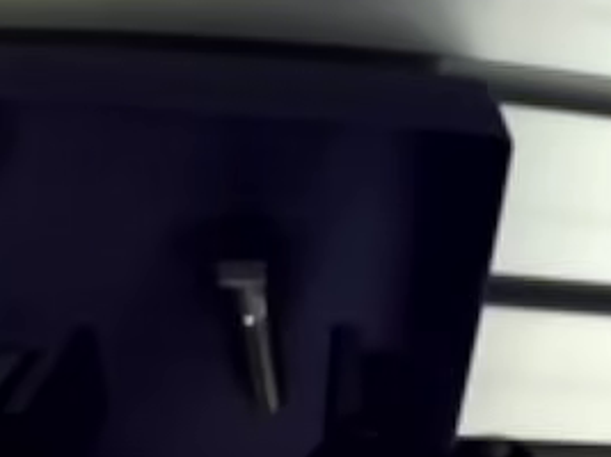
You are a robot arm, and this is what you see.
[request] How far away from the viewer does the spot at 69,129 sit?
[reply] The spot at 69,129 sits about 18.1 centimeters away.
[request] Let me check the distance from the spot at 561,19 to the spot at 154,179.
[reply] My estimate is 9.1 centimeters.
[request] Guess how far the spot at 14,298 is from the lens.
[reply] Depth: 20.3 centimeters.
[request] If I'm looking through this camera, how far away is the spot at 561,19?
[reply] I'd say 16.9 centimeters.
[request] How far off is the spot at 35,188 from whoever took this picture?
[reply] Around 18.8 centimeters.
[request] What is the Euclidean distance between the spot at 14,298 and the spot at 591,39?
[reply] Somewhere around 14.3 centimeters.
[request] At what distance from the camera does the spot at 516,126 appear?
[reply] About 18.1 centimeters.
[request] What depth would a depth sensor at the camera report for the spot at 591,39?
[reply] Looks like 17.1 centimeters.
